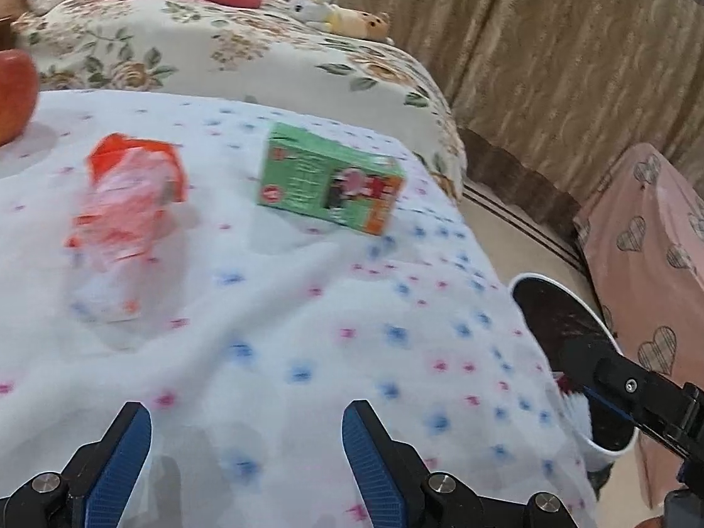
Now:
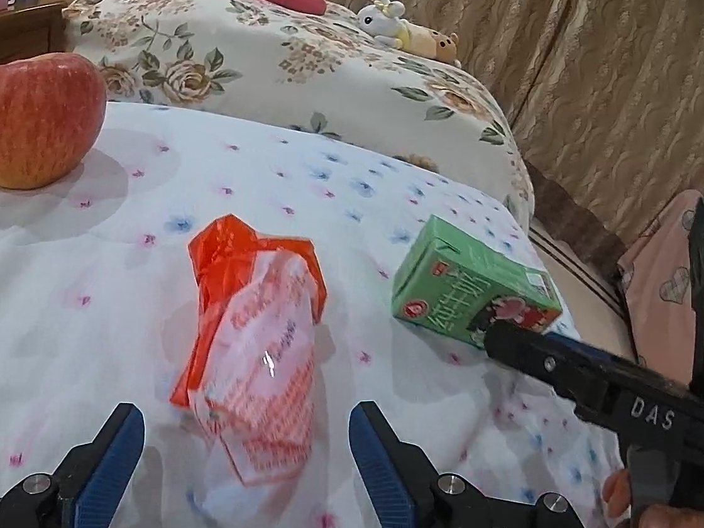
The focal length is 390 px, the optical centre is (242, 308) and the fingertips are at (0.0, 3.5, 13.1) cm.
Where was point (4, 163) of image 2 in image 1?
out of view
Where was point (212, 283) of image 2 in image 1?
[98, 169]
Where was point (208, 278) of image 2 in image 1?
[96, 167]
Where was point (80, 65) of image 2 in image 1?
[21, 56]
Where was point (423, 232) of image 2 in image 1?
[269, 134]
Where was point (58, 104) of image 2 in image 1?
[3, 83]
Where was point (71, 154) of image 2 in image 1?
[14, 121]
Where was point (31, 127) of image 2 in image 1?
out of view
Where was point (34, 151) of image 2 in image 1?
out of view
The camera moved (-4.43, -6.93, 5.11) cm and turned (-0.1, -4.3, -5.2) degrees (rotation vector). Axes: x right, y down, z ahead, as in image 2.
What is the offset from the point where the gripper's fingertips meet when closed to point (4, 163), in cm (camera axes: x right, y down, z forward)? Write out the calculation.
In image 1: out of view, so can't triangulate
Estimated depth: about 17.1 cm
Right of the camera: about -12.9 cm
Down from the camera: about -7.9 cm
From the fingertips = (right, down, depth) - fingertips = (-12.9, -7.9, 17.1) - (0.0, 3.5, 13.1) = (-12.9, -11.4, 4.0) cm
Is that point where the fingertips would close? no
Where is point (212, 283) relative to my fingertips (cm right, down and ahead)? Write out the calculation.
In image 1: (98, 169)
Lens distortion: too large to triangulate
Estimated depth: about 13.9 cm
Right of the camera = (x - centre x) * depth / focal length = (212 - 242) * 13.9 / 390 = -1.1 cm
Down from the camera = (y - centre y) * depth / focal length = (283 - 308) * 13.9 / 390 = -0.9 cm
From the fingertips = (right, down, depth) - fingertips = (-1.1, -0.9, 13.9) - (0.0, 3.5, 13.1) = (-1.1, -4.4, 0.8) cm
Is that point where the fingertips would close? no
